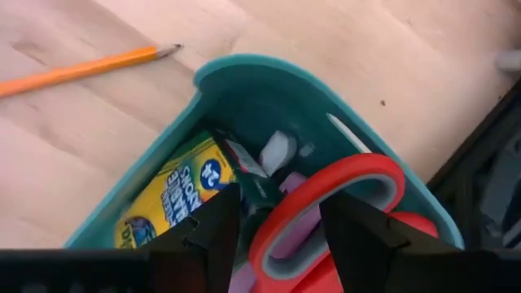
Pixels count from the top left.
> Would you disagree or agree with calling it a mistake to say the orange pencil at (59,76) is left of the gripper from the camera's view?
disagree
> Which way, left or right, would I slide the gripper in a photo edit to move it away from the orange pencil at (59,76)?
right
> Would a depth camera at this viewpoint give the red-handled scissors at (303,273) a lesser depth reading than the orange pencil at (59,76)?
yes
